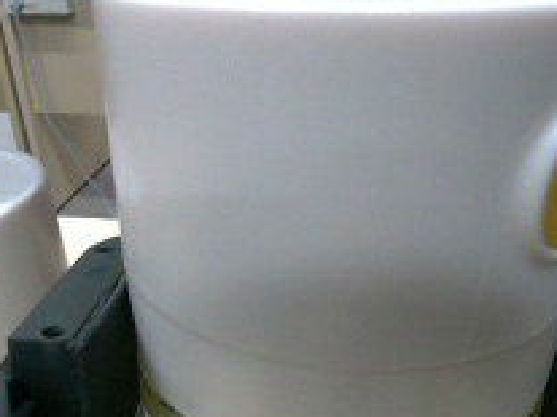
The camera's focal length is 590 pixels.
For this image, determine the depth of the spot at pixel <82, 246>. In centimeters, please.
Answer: 39.0 cm.
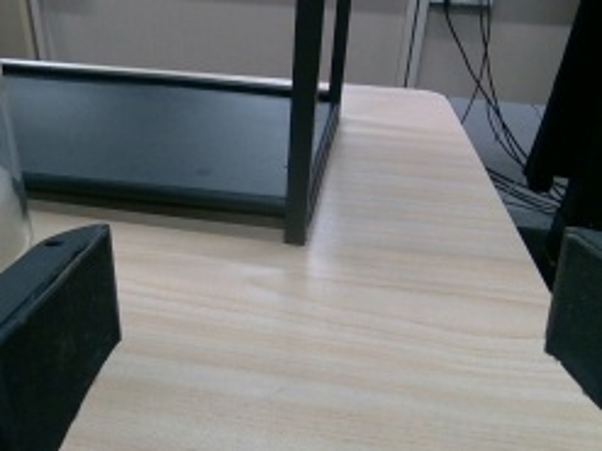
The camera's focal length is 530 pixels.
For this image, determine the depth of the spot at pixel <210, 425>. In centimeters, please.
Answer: 16.0 cm.
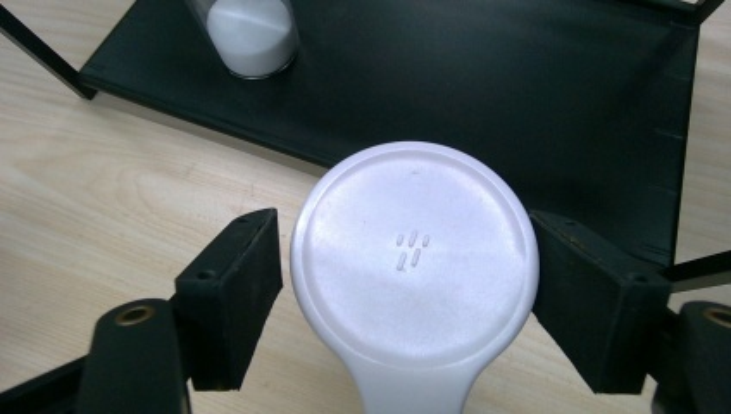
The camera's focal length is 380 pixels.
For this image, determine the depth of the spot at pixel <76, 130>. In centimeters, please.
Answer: 25.9 cm.
